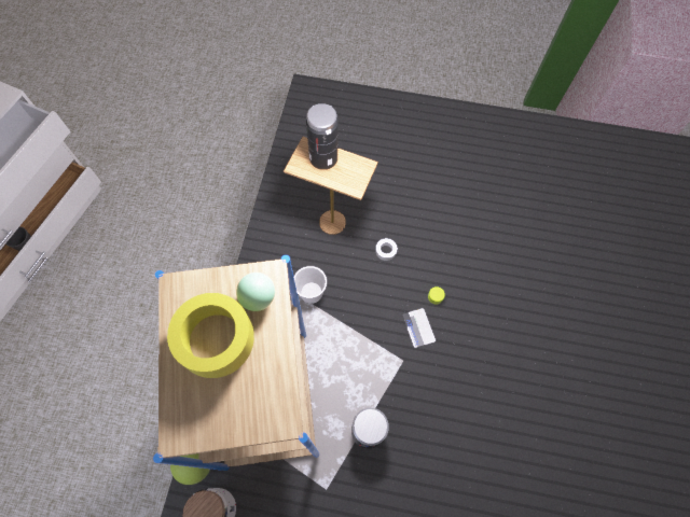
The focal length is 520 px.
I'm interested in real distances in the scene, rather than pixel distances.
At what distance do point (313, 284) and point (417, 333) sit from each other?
0.280m

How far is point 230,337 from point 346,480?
0.531 meters

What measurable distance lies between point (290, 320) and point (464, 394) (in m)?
0.586

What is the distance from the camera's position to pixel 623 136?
148.0 cm

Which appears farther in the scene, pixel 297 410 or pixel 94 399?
pixel 94 399

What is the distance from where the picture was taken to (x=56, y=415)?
1.841m

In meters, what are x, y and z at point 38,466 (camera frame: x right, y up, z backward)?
(-1.045, -0.711, -1.773)

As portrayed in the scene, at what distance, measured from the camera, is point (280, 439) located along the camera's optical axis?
2.329ft

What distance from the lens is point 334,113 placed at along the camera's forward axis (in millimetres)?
990

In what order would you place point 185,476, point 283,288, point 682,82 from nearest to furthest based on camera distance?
1. point 283,288
2. point 185,476
3. point 682,82

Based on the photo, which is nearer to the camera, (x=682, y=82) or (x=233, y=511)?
(x=233, y=511)

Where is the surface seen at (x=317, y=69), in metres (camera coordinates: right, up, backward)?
(-0.131, 0.902, -2.479)

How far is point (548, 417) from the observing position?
117.1cm

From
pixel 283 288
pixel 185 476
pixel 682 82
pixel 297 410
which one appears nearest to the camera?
pixel 297 410

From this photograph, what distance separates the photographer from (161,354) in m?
0.755

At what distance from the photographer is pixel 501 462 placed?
3.716 ft

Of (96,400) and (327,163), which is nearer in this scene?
(327,163)

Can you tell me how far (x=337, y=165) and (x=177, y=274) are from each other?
0.456 m

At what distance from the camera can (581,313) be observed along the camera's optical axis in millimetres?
1269

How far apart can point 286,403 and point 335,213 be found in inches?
28.03

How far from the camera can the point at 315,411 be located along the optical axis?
117.0 cm

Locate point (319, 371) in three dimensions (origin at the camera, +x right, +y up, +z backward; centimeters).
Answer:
(-5.9, -26.1, -120.7)

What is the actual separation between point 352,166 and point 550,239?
58.5 cm
